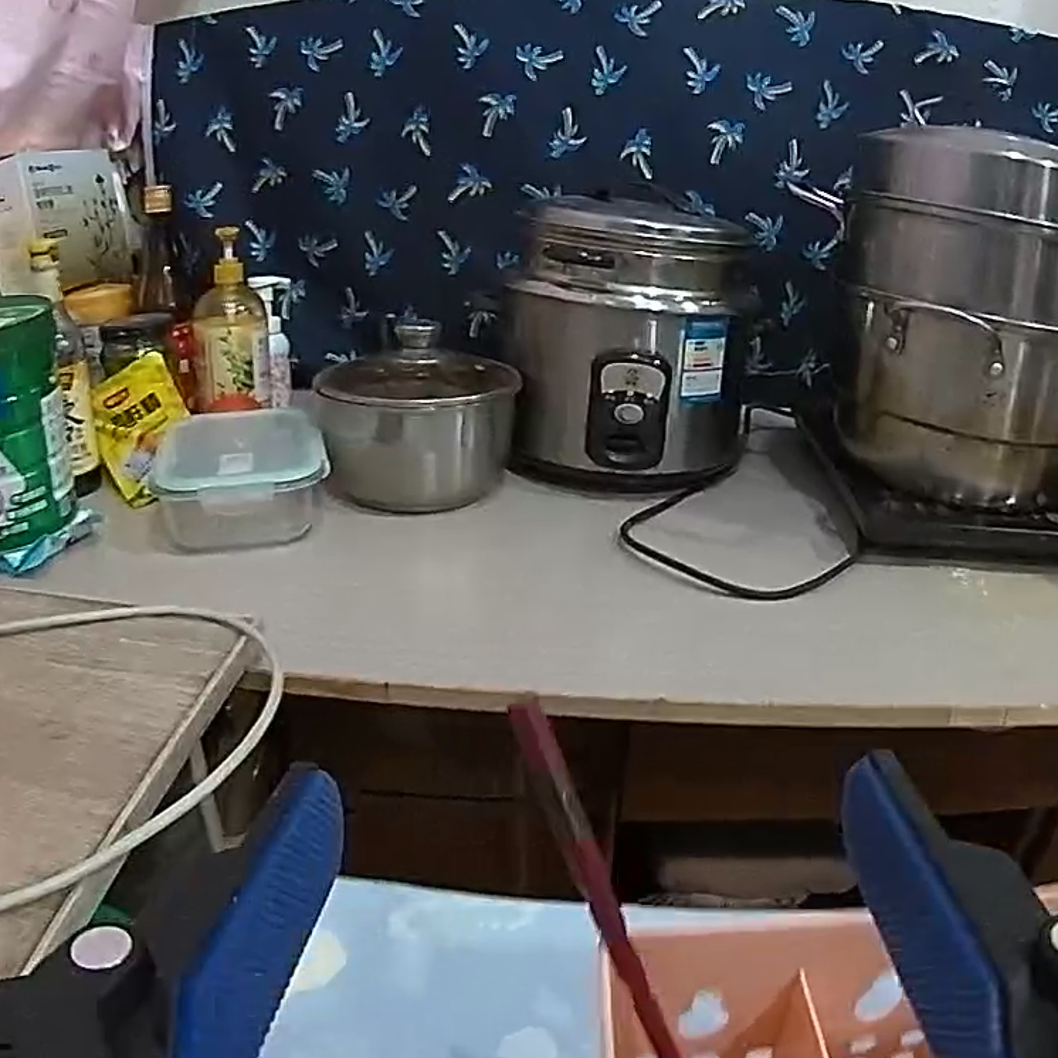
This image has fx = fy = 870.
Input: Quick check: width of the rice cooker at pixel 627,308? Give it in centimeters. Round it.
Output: Roughly 23 centimeters
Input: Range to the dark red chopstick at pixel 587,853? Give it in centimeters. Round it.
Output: Roughly 21 centimeters
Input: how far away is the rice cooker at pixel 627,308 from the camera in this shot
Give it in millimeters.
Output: Roughly 743 millimeters
